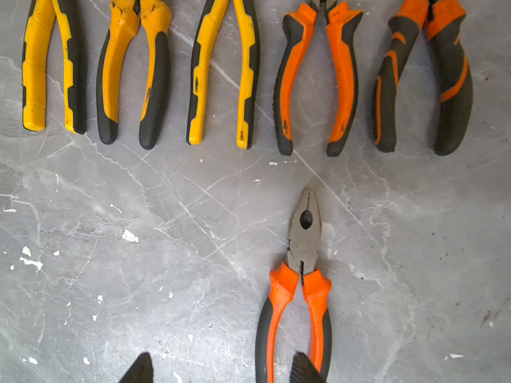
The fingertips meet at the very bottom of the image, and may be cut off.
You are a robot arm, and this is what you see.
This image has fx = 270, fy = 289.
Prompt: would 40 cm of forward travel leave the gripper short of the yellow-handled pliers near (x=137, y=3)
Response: no

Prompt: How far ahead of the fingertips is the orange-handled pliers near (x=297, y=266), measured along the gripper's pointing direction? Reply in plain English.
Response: In the pointing direction, the distance still to close between the jaws and the orange-handled pliers near (x=297, y=266) is 0.098 m.

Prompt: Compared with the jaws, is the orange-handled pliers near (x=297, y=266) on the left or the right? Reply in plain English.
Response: To grasp the orange-handled pliers near (x=297, y=266), the jaws have to slide right.

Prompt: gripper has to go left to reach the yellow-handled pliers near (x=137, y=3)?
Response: yes

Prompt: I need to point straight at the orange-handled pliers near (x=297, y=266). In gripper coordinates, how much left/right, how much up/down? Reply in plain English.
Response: The in-plane displacement from the gripper axis to the orange-handled pliers near (x=297, y=266) amounts to 0.058 m right and 0.032 m down.

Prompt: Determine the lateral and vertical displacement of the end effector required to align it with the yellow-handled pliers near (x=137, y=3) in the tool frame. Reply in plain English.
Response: In gripper coordinates, pointing the fingers straight at the yellow-handled pliers near (x=137, y=3) calls for a shift of 0.063 m left and 0.131 m up.

